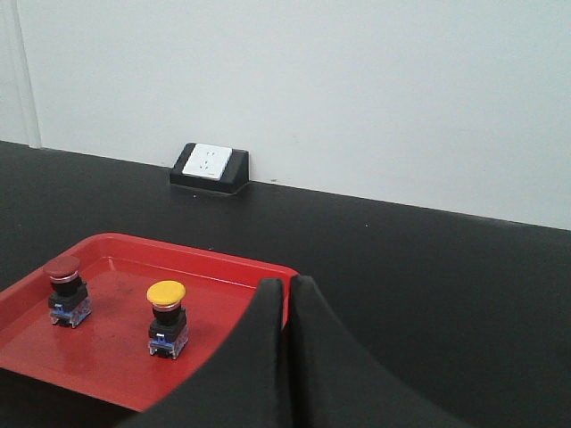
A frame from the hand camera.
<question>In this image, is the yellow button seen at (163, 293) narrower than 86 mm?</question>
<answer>yes</answer>
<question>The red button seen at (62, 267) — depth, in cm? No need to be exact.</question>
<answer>49</answer>
